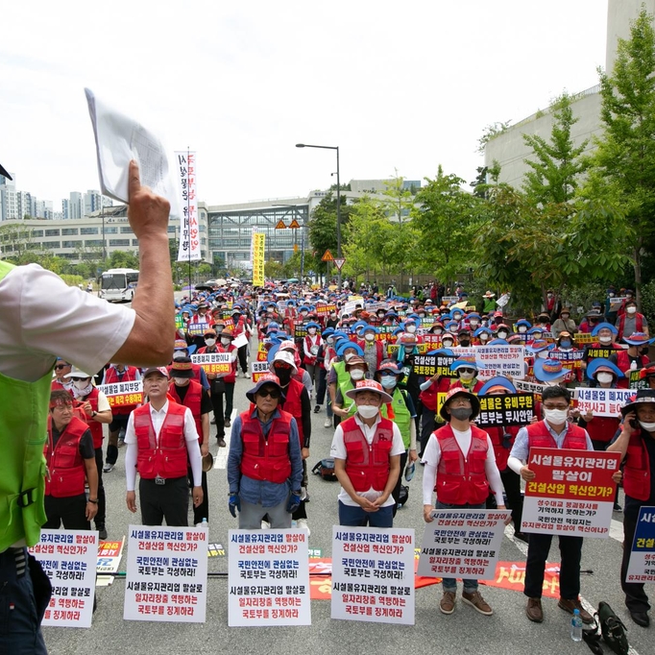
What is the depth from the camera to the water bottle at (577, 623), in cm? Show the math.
Opposite edges: (577, 609), (575, 641)
Real size across the view ≈ 25.5 cm
Apparent size = √((577 − 575)² + (641 − 609)²) = 32 px
Focal length ≈ 640 px
Depth = focal length × real size ÷ apparent size = 640 × 25.5 ÷ 32 = 510.0 cm
